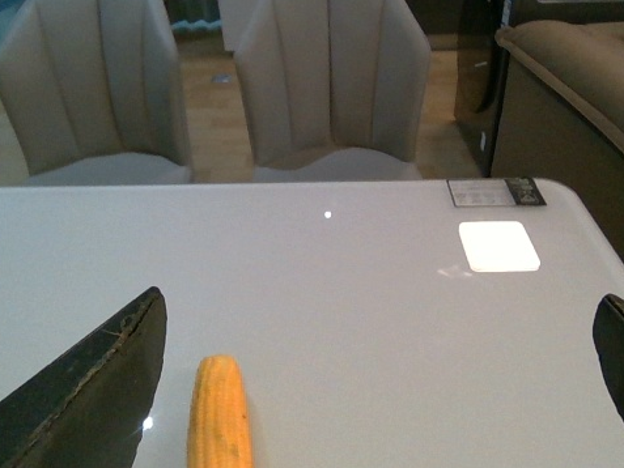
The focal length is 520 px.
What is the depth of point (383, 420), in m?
0.471
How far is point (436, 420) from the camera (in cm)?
47.3
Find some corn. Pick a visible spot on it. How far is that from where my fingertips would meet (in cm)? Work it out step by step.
Where the fingertips would meet: at (377, 309), depth ≈ 10.0 cm
Corn: at (220, 437), depth ≈ 39.0 cm
Forward = object depth − fingertip depth = 39.0 − 10.0 = 29.0 cm
Right of the fingertips ≈ -9.5 cm
Down from the fingertips ≈ 16.2 cm
Distance = √(forward² + right² + down²) = √(29.0² + (-9.5)² + 16.2²) = 34.5 cm
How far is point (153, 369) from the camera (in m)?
0.094
